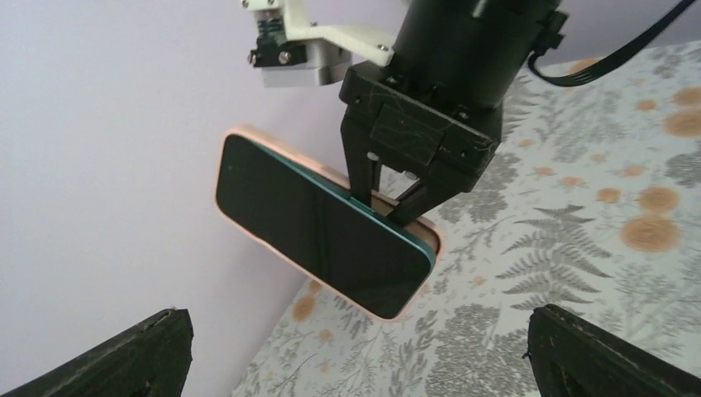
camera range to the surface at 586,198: 38.1 centimeters
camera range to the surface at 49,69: 32.7 centimeters
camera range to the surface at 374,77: 14.0 centimeters
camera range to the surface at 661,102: 40.6 centimeters
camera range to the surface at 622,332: 28.9 centimeters
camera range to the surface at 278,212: 22.4 centimeters
